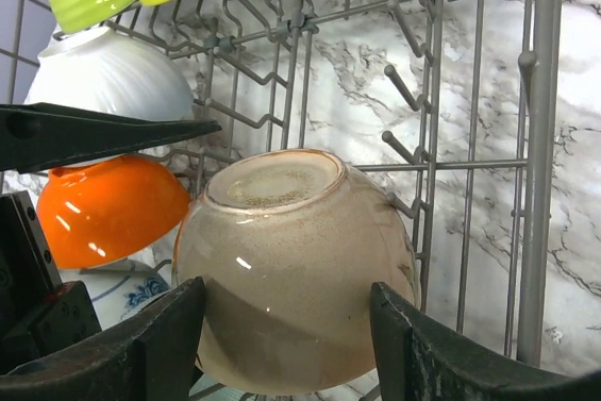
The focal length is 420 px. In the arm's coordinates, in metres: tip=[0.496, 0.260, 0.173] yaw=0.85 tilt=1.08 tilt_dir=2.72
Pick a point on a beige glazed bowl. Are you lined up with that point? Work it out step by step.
Beige glazed bowl: pixel (289, 234)
Where the gripper would land, going straight down: (290, 291)
Error right in the image ≈ 0.004 m
Error up in the image ≈ 0.020 m
Image right, in the arm's axes = (cos(yaw), sin(yaw)) = (cos(0.85), sin(0.85)) = (0.660, 0.751)
Image up, in the arm's axes = (-sin(yaw), cos(yaw)) = (-0.751, 0.660)
Move = error right × image right + error up × image up = 0.004 × (0.660, 0.751) + 0.020 × (-0.751, 0.660) = (-0.012, 0.016) m
Target = tip + move = (0.496, 0.260) + (-0.012, 0.016) = (0.484, 0.276) m
Distance to move = √((-0.012)² + 0.016²) = 0.02000 m
Lined up (within 0.02 m)? 0.02000 ≥ 0.02, so no
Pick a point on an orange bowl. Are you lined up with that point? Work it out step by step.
Orange bowl: pixel (103, 212)
Where the gripper would land, going straight down: (290, 291)
Error right in the image ≈ -0.176 m
Error up in the image ≈ 0.056 m
Image right, in the arm's axes = (cos(yaw), sin(yaw)) = (cos(0.85), sin(0.85)) = (0.660, 0.751)
Image up, in the arm's axes = (-sin(yaw), cos(yaw)) = (-0.751, 0.660)
Move = error right × image right + error up × image up = -0.176 × (0.660, 0.751) + 0.056 × (-0.751, 0.660) = (-0.158, -0.095) m
Target = tip + move = (0.496, 0.260) + (-0.158, -0.095) = (0.338, 0.165) m
Distance to move = √((-0.158)² + (-0.095)²) = 0.184 m
Lined up (within 0.02 m)? 0.184 ≥ 0.02, so no
